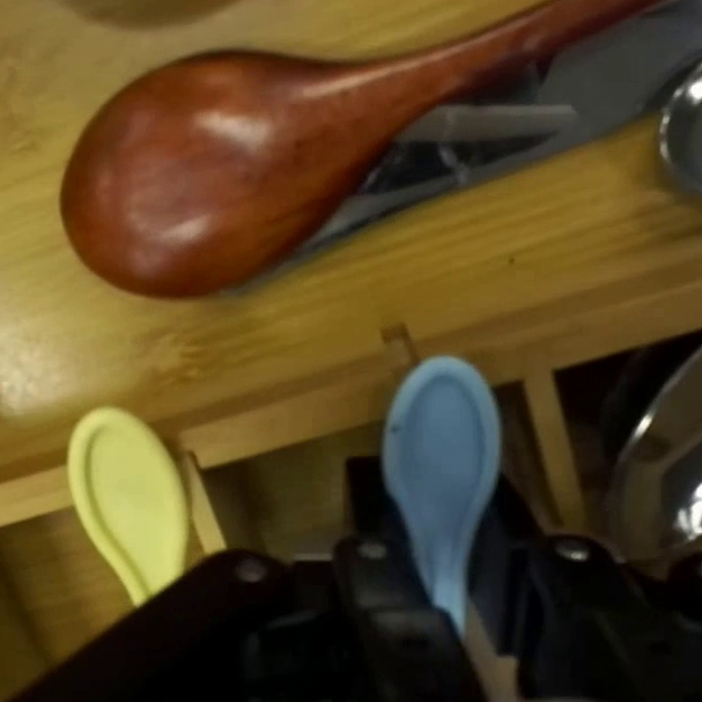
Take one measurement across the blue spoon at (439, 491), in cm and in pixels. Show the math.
Real size ≈ 1.7 cm
Edges: (385, 481), (489, 502)
Size in pixels = √((489 − 385)² + (502 − 481)²) = 106 px
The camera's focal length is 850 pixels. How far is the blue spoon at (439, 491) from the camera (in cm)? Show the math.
Depth = focal length × real size ÷ size in pixels = 850 × 1.7 ÷ 106 = 13.6 cm
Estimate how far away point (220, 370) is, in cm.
17.0
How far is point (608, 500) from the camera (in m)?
0.15
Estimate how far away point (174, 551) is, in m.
0.15
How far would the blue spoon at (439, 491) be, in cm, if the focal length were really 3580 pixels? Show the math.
Depth = focal length × real size ÷ size in pixels = 3580 × 1.7 ÷ 106 = 57.4 cm
